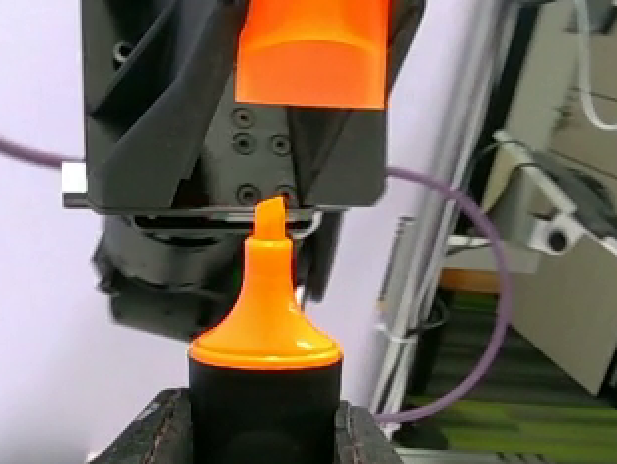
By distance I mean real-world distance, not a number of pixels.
How long would a straight line from pixel (34, 178) to pixel (156, 80) be? -> 0.553 metres
Which one is more in the foreground, pixel (154, 96) or pixel (34, 178)? -> Pixel (154, 96)
distance pixel (299, 128) and pixel (90, 6) -> 0.065 metres
